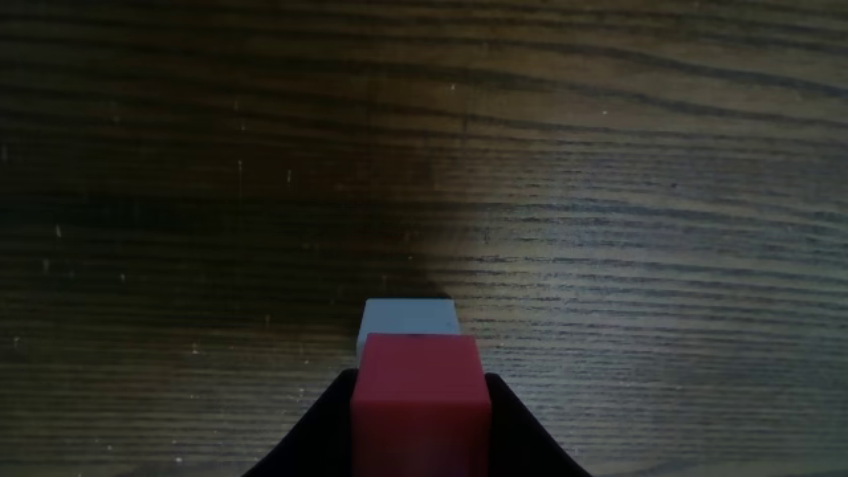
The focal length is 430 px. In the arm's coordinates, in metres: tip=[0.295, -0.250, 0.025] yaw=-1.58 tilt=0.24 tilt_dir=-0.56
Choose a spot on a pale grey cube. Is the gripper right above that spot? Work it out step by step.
Pale grey cube: at (410, 318)
Going straight down, the gripper lands at: (415, 398)
Gap right in the image ≈ 0.000 m
Gap up in the image ≈ 0.009 m
Image right, in the arm's axes = (cos(yaw), sin(yaw)) = (cos(-1.58), sin(-1.58)) = (-0.009, -1.000)
Image up, in the arm's axes = (-sin(yaw), cos(yaw)) = (1.000, -0.009)
Move = gap right · image right + gap up · image up = 0.000 · (-0.009, -1.000) + 0.009 · (1.000, -0.009) = (0.009, 0.000) m
New position = tip + move = (0.295, -0.250) + (0.009, 0.000) = (0.304, -0.250) m
Length of the move = √(0.009² + 0.000²) = 0.009 m
Lined up (within 0.02 m)? 0.009 < 0.02, so yes
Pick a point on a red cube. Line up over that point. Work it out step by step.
Red cube: at (418, 411)
Going straight down, the gripper lands at: (415, 398)
Gap right in the image ≈ 0.000 m
Gap up in the image ≈ 0.012 m (measured in the arm's xy plane; from this camera angle, the point appears below the landing spot)
Image right, in the arm's axes = (cos(yaw), sin(yaw)) = (cos(-1.58), sin(-1.58)) = (-0.009, -1.000)
Image up, in the arm's axes = (-sin(yaw), cos(yaw)) = (1.000, -0.009)
Move = gap right · image right + gap up · image up = 0.000 · (-0.009, -1.000) + 0.012 · (1.000, -0.009) = (0.012, 0.000) m
New position = tip + move = (0.295, -0.250) + (0.012, 0.000) = (0.307, -0.250) m
Length of the move = √(0.012² + 0.000²) = 0.012 m
Already lined up (within 0.02 m)? 0.012 < 0.02, so yes
